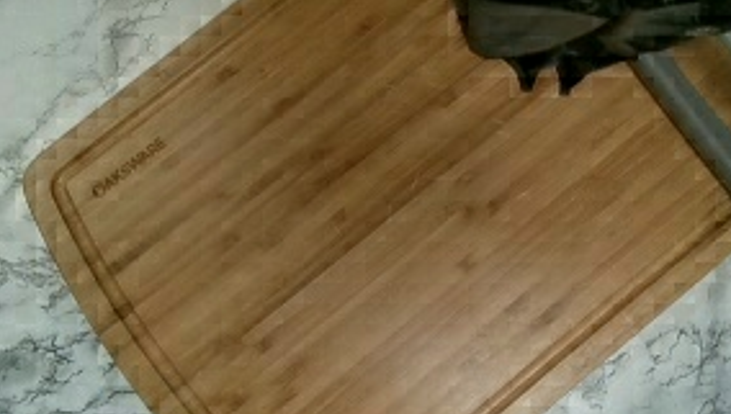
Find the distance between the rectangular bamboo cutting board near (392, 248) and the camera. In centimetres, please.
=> approx. 44.4 cm
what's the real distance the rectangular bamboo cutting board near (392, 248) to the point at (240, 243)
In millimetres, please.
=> approx. 85 mm
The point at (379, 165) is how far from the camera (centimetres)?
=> approx. 45.2 cm
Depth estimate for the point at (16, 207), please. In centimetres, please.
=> approx. 46.5 cm
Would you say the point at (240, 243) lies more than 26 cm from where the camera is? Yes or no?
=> yes
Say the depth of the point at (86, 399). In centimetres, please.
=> approx. 44.7 cm
